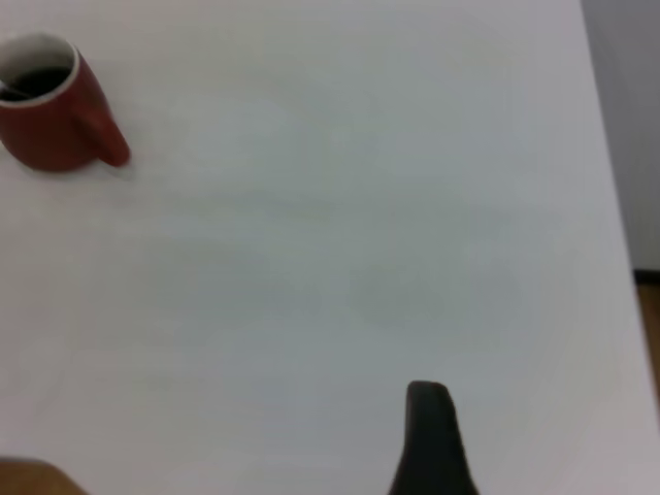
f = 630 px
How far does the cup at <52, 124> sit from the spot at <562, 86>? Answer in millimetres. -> roughly 483 millimeters
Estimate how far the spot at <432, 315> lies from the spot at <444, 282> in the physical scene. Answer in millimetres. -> roughly 33 millimeters
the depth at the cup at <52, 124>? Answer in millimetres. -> roughly 519 millimeters
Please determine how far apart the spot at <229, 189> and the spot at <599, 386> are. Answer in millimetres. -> roughly 349 millimeters
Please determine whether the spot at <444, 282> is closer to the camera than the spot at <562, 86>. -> yes
